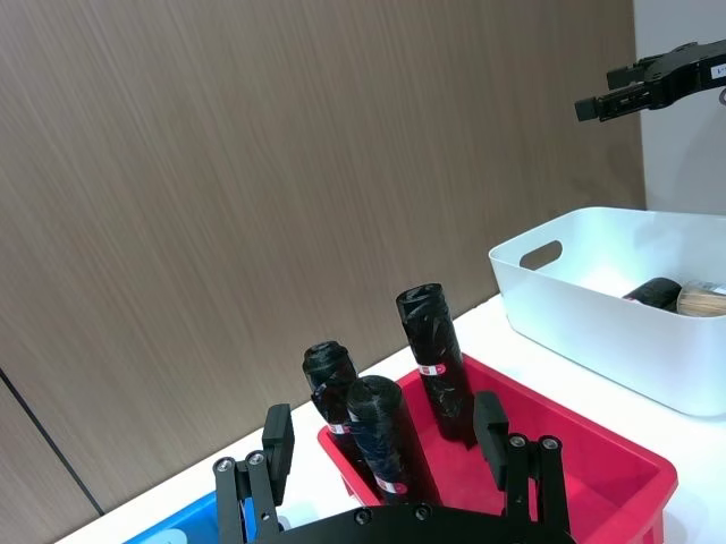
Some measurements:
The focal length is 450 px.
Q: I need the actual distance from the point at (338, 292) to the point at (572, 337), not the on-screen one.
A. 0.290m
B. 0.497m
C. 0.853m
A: A
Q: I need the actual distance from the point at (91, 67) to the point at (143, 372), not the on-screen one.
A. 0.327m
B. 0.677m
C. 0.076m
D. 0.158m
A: A
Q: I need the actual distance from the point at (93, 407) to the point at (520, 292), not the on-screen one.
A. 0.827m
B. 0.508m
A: B
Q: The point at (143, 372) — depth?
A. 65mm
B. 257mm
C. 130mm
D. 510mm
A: D
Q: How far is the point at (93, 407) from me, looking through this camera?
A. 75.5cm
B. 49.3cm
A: B
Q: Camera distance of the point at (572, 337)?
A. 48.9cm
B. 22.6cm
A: A
